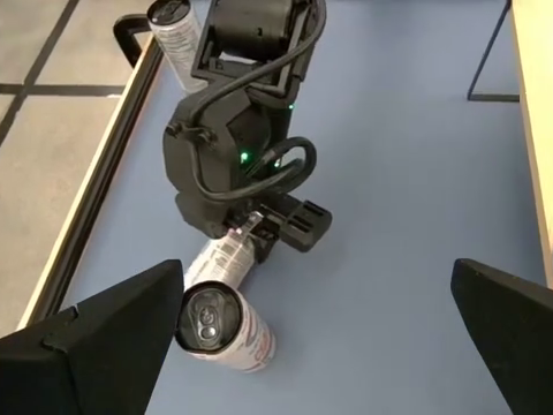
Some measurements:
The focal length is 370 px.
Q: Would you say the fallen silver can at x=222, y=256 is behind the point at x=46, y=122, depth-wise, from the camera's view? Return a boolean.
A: false
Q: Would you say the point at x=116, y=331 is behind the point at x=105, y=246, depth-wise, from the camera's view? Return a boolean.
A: false
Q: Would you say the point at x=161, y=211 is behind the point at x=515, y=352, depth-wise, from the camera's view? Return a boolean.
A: true
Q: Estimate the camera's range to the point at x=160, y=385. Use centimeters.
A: approximately 42.2cm
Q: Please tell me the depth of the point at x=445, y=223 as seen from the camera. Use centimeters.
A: approximately 46.6cm
